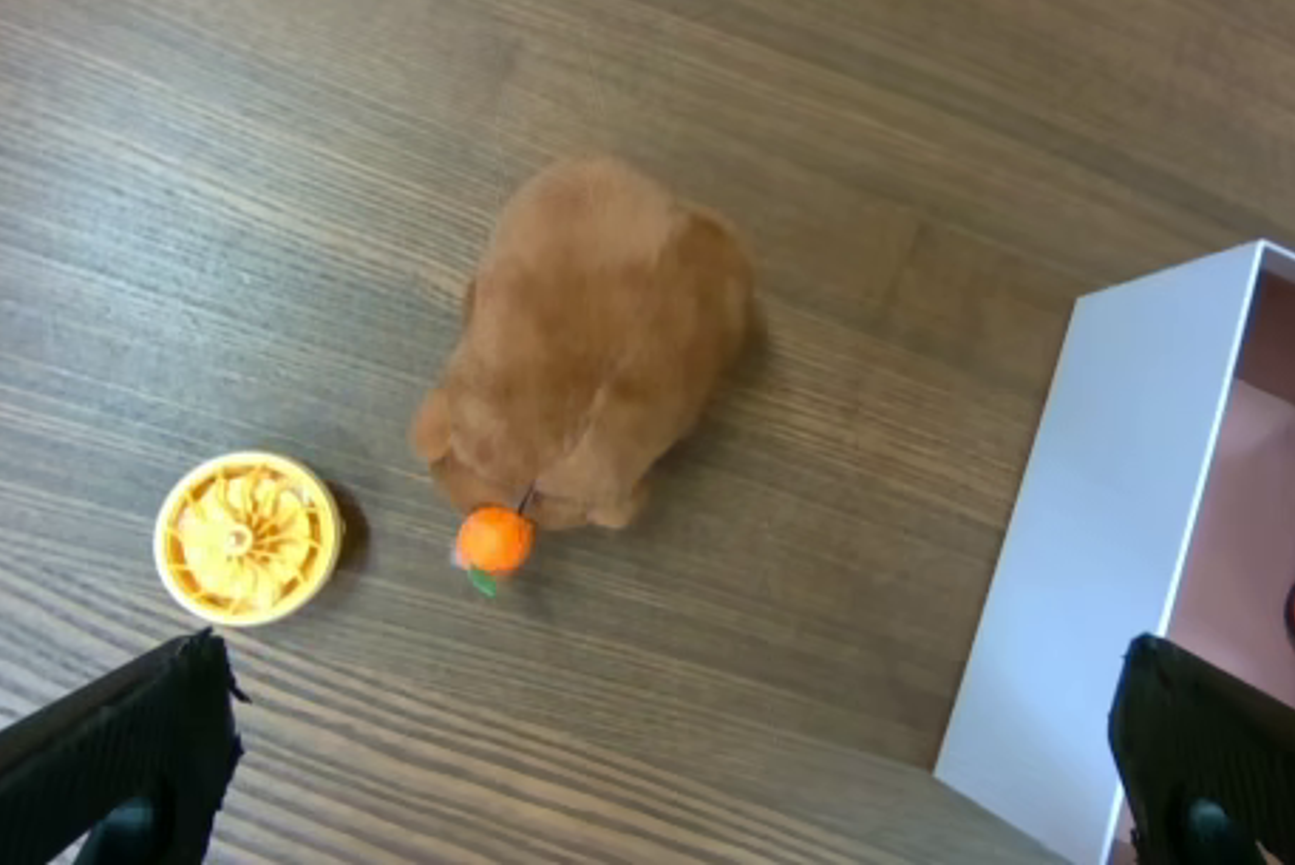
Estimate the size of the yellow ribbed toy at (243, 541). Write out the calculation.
True size ~ 5.0 cm
Edge pixels: (183, 602), (311, 473)
Apparent size = sqrt((311 - 183)**2 + (602 - 473)**2) = 182 px
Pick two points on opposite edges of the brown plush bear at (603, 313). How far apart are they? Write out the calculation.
True size ~ 9.8 cm
Edge pixels: (508, 506), (665, 191)
Apparent size = sqrt((665 - 508)**2 + (506 - 191)**2) = 352 px
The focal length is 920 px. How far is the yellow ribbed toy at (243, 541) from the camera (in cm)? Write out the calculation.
Distance from the camera = focal length * true size / apparent size = 920 * 5.0 / 182 = 25.3 cm
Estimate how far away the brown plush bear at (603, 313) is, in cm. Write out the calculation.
Distance from the camera = focal length * true size / apparent size = 920 * 9.8 / 352 = 25.6 cm
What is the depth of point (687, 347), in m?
0.245
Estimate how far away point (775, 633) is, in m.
0.321
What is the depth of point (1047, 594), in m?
0.301
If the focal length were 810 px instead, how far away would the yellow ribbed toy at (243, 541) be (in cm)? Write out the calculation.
Distance from the camera = focal length * true size / apparent size = 810 * 5.0 / 182 = 22.3 cm
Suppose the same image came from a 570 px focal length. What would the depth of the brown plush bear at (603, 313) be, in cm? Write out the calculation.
Distance from the camera = focal length * true size / apparent size = 570 * 9.8 / 352 = 15.9 cm
